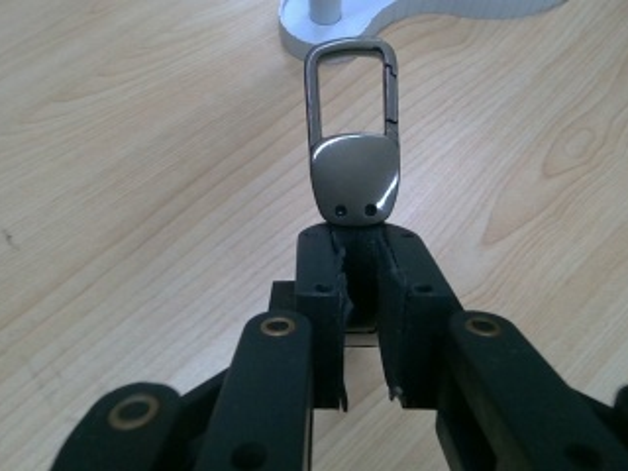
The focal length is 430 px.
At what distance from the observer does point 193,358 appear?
0.654 ft

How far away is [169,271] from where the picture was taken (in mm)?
215

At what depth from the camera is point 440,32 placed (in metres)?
0.273

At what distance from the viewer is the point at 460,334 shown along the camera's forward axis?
71 millimetres

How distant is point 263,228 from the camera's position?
0.223m

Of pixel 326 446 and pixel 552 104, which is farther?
pixel 552 104

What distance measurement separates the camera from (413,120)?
0.248 metres

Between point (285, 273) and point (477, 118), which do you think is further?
point (477, 118)

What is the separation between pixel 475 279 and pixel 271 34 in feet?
0.643

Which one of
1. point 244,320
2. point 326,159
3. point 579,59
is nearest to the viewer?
point 326,159

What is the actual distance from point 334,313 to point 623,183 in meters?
0.227

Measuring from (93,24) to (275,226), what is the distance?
7.55 inches

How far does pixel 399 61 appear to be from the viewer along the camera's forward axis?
0.264 meters

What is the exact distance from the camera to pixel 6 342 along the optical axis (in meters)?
0.203

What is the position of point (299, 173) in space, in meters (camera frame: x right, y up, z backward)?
(-0.008, 0.034, -0.235)

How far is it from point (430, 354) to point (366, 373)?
12.3 cm

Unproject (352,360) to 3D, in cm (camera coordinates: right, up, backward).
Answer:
(1.8, -5.8, -19.8)

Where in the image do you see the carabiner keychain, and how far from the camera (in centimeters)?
(354,148), 11.2 centimeters
